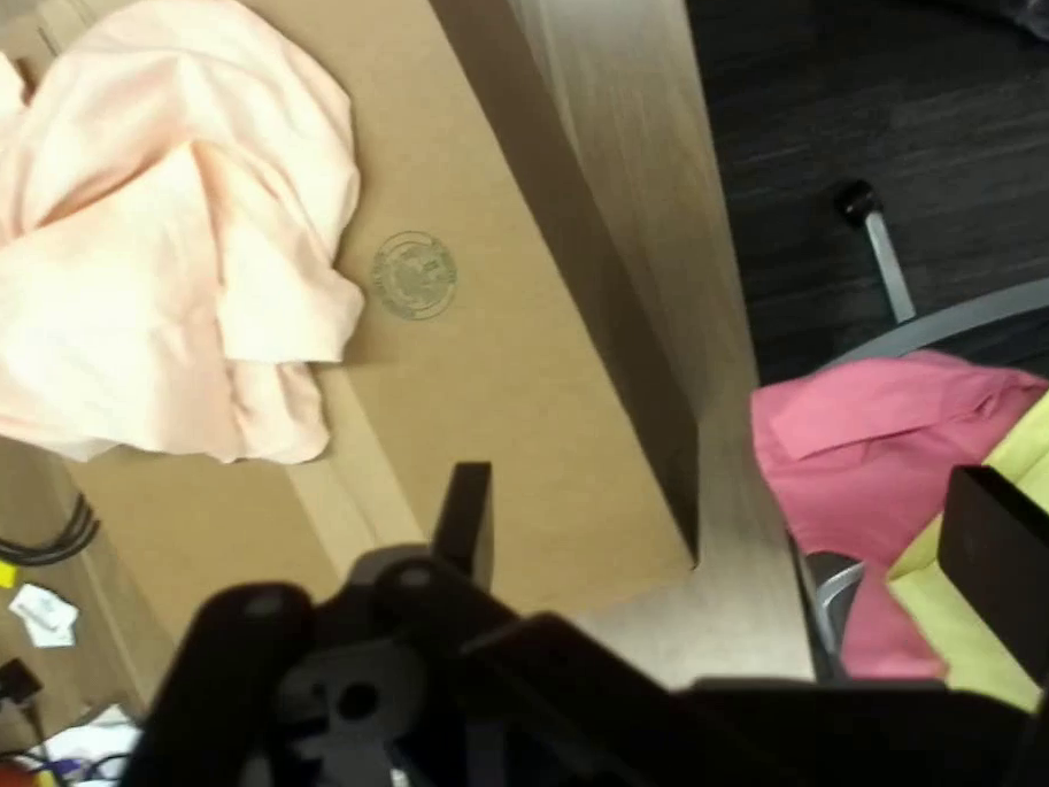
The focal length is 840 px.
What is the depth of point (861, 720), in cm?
9.0
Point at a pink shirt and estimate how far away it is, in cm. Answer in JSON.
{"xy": [857, 454], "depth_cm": 42.5}
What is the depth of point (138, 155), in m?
0.441
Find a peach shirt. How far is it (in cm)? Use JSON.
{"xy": [146, 257], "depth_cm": 43.8}
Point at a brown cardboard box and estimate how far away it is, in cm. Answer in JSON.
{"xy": [535, 362], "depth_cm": 48.6}
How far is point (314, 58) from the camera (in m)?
0.455
